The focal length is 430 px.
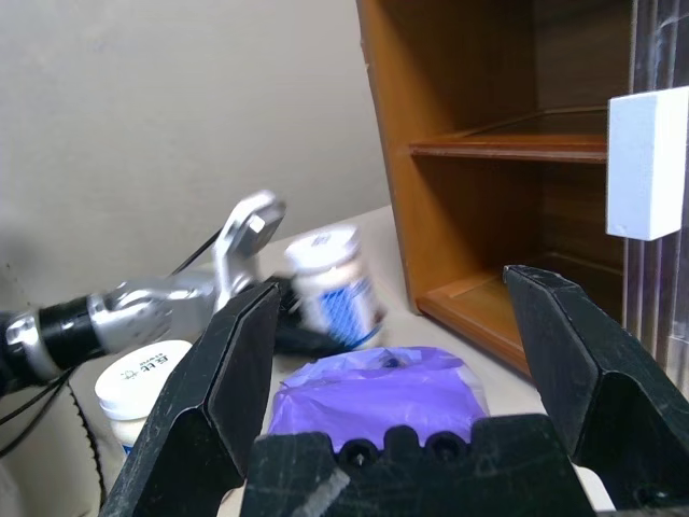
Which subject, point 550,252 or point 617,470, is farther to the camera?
point 550,252

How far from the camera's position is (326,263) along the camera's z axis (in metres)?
0.310

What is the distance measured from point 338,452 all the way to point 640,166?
0.175 m

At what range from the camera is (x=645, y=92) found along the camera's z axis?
175 mm

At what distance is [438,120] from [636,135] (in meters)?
0.214

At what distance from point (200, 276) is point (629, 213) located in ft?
0.982

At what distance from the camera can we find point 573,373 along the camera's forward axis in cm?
7.4

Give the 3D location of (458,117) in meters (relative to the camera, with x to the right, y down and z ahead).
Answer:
(0.106, -0.123, 0.374)

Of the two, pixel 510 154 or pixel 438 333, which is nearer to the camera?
pixel 510 154

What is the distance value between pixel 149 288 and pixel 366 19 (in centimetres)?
27.2

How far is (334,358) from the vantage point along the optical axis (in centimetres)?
25.3

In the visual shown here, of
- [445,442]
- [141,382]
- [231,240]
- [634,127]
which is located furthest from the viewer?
[231,240]

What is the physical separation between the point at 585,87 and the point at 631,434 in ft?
1.274

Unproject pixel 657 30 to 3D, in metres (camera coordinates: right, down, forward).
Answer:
(0.130, -0.092, 0.171)

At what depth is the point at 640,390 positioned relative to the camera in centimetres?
6.3

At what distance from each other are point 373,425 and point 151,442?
0.155m

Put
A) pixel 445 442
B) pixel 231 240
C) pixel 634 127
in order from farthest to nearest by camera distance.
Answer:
pixel 231 240 > pixel 634 127 > pixel 445 442

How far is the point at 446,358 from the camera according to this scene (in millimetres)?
239

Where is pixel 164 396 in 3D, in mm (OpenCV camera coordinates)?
(-29, 23, 70)

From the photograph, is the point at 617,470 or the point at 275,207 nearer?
the point at 617,470

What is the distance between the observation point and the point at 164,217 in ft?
3.027

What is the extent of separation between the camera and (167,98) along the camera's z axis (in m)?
0.864

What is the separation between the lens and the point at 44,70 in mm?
789
